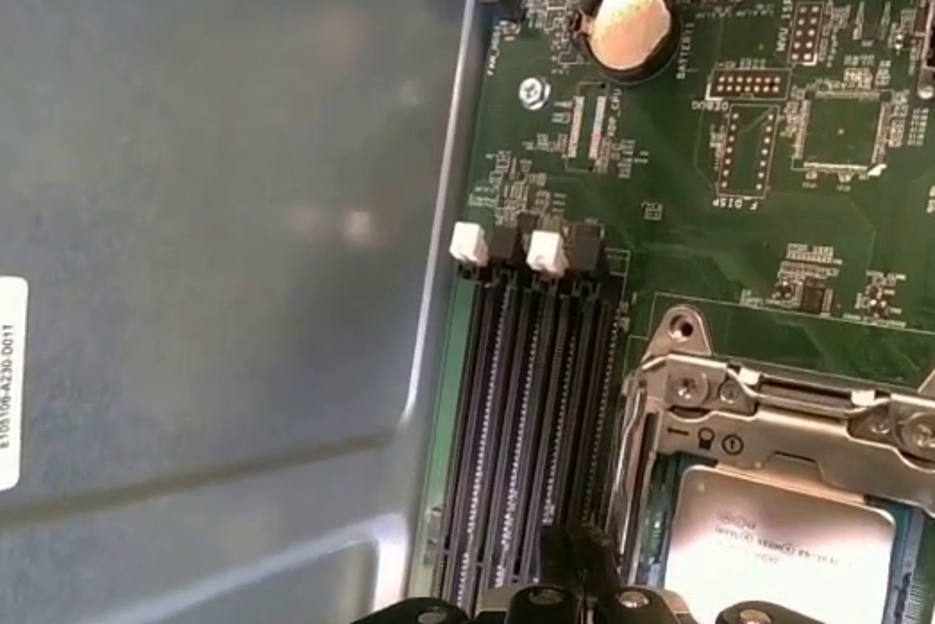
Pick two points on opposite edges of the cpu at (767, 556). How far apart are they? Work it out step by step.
True size ≈ 4.2 cm
Endpoints: (670, 539), (890, 579)
Apparent size = √((890 − 670)² + (579 − 539)²) = 224 px
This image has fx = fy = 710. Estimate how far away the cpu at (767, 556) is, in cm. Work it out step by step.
Depth = focal length × true size ÷ apparent size = 710 × 4.2 ÷ 224 = 13.3 cm
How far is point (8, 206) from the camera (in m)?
0.092
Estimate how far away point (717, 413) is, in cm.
14.8
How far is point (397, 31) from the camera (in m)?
0.155
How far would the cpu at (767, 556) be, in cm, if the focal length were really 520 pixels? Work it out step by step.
Depth = focal length × true size ÷ apparent size = 520 × 4.2 ÷ 224 = 9.8 cm
